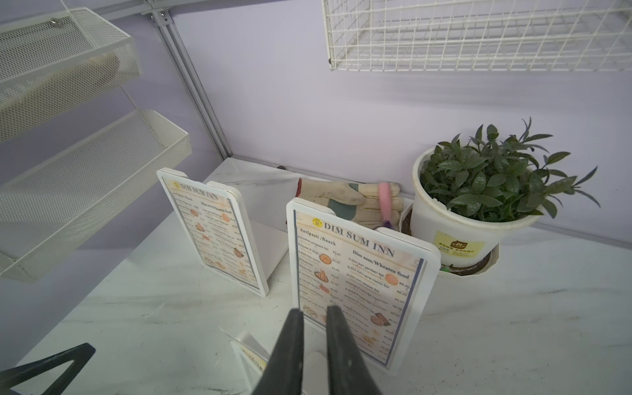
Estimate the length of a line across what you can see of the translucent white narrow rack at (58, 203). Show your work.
Physical size ≈ 15.4 cm
Edge pixels: (54, 157), (107, 221)
Size in the image = √((107 - 54)² + (221 - 157)²) = 83 px
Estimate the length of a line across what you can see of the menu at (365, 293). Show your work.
Physical size ≈ 14.3 cm
Edge pixels: (297, 270), (408, 308)
Size in the image = √((408 - 297)² + (308 - 270)²) = 117 px
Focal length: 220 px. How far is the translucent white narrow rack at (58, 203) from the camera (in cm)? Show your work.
Distance = focal length · physical size / size in the image = 220 · 15.4 / 83 = 40.8 cm
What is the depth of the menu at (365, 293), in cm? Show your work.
Distance = focal length · physical size / size in the image = 220 · 14.3 / 117 = 26.9 cm
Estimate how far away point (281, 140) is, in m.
0.615
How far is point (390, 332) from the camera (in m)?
0.267
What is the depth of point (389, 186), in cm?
49.3
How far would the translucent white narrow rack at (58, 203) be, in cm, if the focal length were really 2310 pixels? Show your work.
Distance = focal length · physical size / size in the image = 2310 · 15.4 / 83 = 428.6 cm
